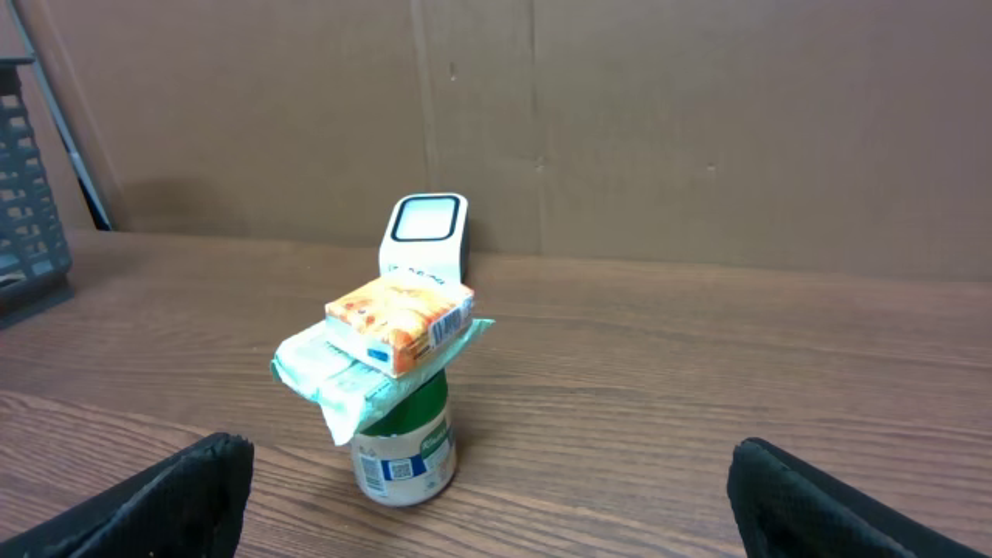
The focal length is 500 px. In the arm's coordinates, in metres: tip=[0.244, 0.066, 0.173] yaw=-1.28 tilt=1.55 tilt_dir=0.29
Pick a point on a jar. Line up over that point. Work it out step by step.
Jar: pixel (405, 447)
Where the gripper would land: below the image
Error right in the image ~ -0.060 m
Error up in the image ~ 0.147 m
Image right, in the arm's axes = (cos(yaw), sin(yaw)) = (cos(-1.28), sin(-1.28)) = (0.287, -0.958)
Image up, in the arm's axes = (-sin(yaw), cos(yaw)) = (0.958, 0.287)
Move = error right * image right + error up * image up = -0.060 * (0.287, -0.958) + 0.147 * (0.958, 0.287) = (0.124, 0.100) m
Target = tip + move = (0.244, 0.066) + (0.124, 0.100) = (0.368, 0.166) m
Length of the move = sqrt(0.124**2 + 0.100**2) = 0.159 m
Lined up already (within 0.02 m)? 0.159 >= 0.02, so no
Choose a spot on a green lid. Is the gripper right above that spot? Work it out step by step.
Green lid: pixel (422, 405)
Where the gripper would land: below the image
Error right in the image ~ -0.049 m
Error up in the image ~ 0.158 m
Image right, in the arm's axes = (cos(yaw), sin(yaw)) = (cos(-1.28), sin(-1.28)) = (0.287, -0.958)
Image up, in the arm's axes = (-sin(yaw), cos(yaw)) = (0.958, 0.287)
Move = error right * image right + error up * image up = -0.049 * (0.287, -0.958) + 0.158 * (0.958, 0.287) = (0.137, 0.092) m
Target = tip + move = (0.244, 0.066) + (0.137, 0.092) = (0.381, 0.158) m
Length of the move = sqrt(0.137**2 + 0.092**2) = 0.165 m
Lined up (within 0.02 m)? 0.165 >= 0.02, so no
